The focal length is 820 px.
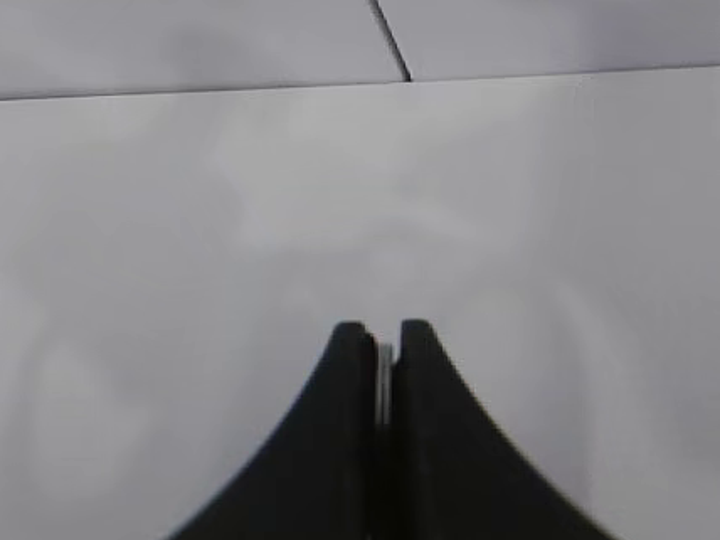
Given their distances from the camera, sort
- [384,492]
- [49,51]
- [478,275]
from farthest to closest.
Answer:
[49,51], [478,275], [384,492]

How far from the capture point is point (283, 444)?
0.087 metres

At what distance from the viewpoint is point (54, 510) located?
352 millimetres

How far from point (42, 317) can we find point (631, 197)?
0.896 ft

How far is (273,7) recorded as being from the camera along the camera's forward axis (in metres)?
0.358

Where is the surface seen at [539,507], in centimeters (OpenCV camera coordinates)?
(1.6, 2.1, 7.5)

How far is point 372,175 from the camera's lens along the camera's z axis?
1.214 ft

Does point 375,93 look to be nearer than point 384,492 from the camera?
No

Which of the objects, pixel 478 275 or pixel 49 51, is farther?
pixel 49 51

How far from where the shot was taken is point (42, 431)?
1.219ft

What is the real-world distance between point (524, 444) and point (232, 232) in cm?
16.6

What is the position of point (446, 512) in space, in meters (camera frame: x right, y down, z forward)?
(0.008, 0.021, 0.075)

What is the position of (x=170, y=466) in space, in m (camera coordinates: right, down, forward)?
(-0.076, 0.078, 0.342)

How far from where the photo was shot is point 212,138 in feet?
1.359

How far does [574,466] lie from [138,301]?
207 mm

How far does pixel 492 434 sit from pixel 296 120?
1.077ft

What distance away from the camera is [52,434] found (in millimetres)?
368

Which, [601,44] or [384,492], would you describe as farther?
[601,44]

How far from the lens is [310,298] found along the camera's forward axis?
35.4 centimetres

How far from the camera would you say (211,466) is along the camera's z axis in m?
0.336

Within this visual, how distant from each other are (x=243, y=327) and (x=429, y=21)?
0.153m

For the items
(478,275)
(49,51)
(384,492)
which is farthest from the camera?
(49,51)

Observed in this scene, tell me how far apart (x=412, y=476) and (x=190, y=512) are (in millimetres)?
268
